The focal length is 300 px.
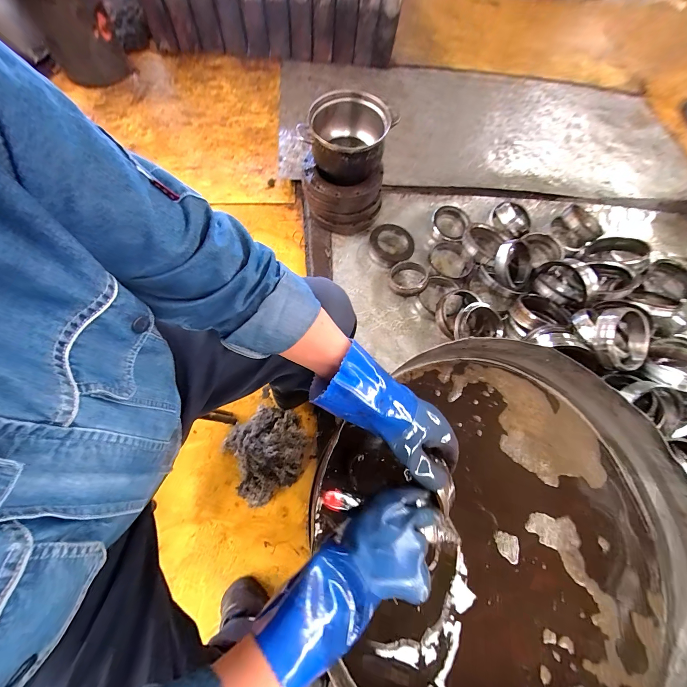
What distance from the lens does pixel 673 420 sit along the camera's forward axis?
2.191 ft

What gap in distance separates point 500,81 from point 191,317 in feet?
5.65

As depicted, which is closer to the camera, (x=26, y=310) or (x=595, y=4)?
(x=26, y=310)

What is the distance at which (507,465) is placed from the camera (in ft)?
1.65

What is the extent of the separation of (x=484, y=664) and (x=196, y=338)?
1.874 feet

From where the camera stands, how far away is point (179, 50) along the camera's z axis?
50.88 inches

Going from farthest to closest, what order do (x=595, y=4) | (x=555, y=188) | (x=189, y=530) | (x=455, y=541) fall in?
(x=595, y=4)
(x=555, y=188)
(x=189, y=530)
(x=455, y=541)

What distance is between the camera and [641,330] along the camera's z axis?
2.231 feet

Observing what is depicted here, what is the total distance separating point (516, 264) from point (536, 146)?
1.962ft

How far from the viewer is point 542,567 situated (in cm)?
45.1

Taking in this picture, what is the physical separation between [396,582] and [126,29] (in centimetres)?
218.2

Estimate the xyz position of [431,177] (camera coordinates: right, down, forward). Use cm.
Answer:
(30.8, -58.4, 106.2)

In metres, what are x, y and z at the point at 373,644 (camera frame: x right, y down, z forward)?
(0.040, 0.401, 0.404)

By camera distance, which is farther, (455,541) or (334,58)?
(334,58)

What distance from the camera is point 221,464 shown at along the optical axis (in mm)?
735

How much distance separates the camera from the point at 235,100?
1250 millimetres

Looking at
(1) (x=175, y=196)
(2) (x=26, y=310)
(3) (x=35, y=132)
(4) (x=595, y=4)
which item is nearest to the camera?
(3) (x=35, y=132)

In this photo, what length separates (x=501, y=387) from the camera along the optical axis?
556mm

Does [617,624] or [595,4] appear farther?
[595,4]

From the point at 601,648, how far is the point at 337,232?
103.0cm

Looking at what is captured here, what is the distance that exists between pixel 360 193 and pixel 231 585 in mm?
1013

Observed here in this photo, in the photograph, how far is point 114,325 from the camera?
0.23m

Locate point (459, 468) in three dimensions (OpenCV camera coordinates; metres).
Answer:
(0.194, 0.209, 0.505)
